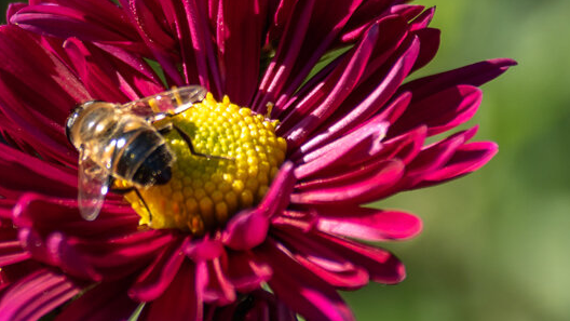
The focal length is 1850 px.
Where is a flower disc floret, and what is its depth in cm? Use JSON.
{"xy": [213, 169], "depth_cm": 17.8}
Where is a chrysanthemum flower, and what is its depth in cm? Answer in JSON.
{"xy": [249, 135], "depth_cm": 18.1}
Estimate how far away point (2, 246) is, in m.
0.16
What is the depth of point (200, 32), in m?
0.18
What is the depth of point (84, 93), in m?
0.18
